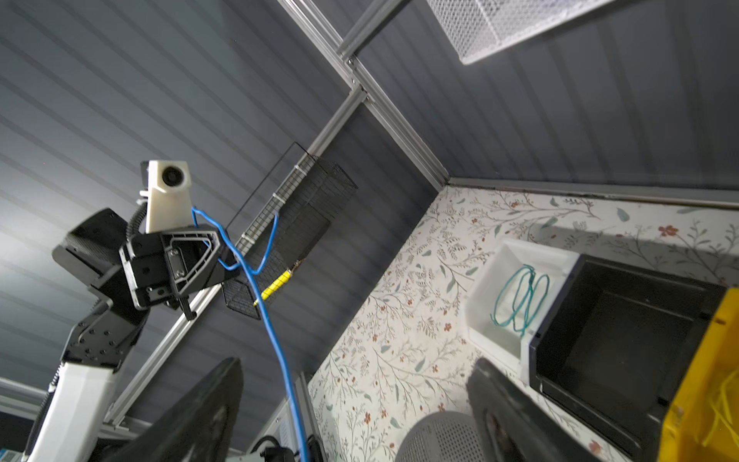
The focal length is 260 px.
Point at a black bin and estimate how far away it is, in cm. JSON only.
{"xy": [617, 339], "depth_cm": 33.8}
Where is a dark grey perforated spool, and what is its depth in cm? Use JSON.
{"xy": [442, 438], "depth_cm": 36.4}
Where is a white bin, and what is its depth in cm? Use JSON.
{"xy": [478, 308], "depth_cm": 45.8}
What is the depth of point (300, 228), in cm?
63.4
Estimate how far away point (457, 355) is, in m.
0.486
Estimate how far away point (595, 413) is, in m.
0.288
